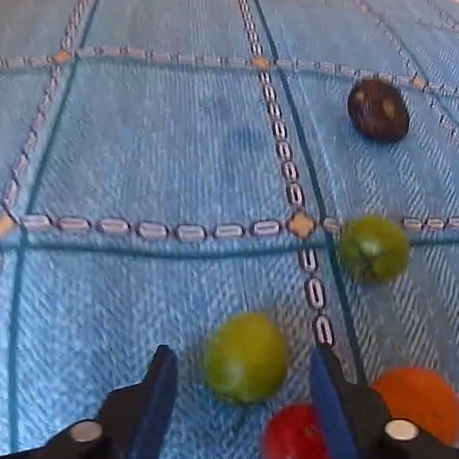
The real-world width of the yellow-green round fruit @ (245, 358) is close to 30 millimeters.
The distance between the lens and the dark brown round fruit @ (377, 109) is 205 millimeters.
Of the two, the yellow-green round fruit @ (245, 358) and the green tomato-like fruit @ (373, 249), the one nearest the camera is the yellow-green round fruit.
